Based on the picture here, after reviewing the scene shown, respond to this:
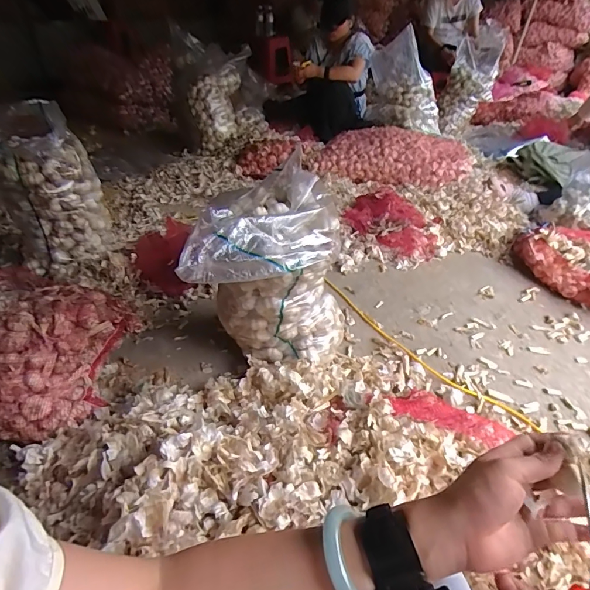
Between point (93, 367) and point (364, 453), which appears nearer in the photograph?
point (364, 453)

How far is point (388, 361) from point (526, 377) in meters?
0.380

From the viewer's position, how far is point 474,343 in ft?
3.870

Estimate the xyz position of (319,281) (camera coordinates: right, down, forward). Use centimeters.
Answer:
(5.3, -3.0, 86.5)

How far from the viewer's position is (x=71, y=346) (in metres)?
0.855

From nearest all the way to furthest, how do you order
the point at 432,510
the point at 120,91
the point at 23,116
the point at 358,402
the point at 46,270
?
the point at 432,510, the point at 358,402, the point at 23,116, the point at 46,270, the point at 120,91

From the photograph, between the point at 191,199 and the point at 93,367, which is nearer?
the point at 93,367

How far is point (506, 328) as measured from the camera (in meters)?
1.245

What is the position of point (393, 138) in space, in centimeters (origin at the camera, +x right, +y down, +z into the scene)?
(50.2, -79.7, 200.7)

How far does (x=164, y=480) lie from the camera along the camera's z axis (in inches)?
27.68

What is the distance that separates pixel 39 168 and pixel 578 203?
192.7 cm

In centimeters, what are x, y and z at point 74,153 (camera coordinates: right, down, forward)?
(-64.5, -41.4, 115.4)

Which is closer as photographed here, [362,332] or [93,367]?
[93,367]

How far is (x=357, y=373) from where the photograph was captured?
1.053 metres

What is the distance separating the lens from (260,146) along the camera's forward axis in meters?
2.071

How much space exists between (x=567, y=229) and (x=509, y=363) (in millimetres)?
810

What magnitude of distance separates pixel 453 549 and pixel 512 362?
3.249 feet

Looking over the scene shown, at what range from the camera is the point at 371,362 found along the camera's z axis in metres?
1.100

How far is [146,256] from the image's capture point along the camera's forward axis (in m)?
1.499

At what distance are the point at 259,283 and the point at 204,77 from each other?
1622mm

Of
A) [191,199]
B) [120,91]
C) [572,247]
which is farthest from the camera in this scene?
[120,91]

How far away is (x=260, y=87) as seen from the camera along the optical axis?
7.458ft

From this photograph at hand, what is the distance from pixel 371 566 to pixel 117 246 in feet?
4.782
